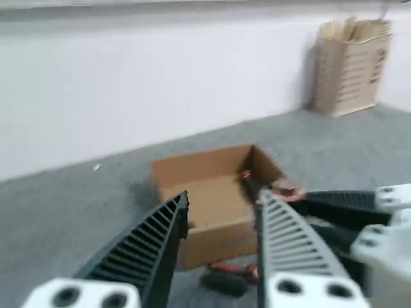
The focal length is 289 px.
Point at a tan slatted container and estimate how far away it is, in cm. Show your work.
Location: (349, 65)
Opposite edges: (333, 115), (357, 18)
Size in the image = sqrt((357 - 333)**2 + (115 - 18)**2) = 100 px
Physical size ~ 20.3 cm
Depth = focal length * physical size / size in the image = 289 * 20.3 / 100 = 58.7 cm
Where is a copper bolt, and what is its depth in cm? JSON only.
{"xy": [226, 266], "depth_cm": 29.9}
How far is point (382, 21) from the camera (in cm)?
57.0
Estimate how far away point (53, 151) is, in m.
0.47
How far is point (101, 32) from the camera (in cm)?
42.7
